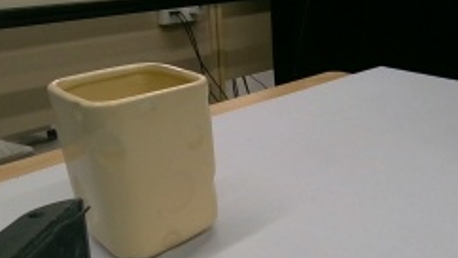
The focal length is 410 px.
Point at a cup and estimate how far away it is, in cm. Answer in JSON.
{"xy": [131, 116], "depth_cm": 22.3}
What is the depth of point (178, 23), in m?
1.614
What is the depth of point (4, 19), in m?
0.962
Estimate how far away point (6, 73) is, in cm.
128.3
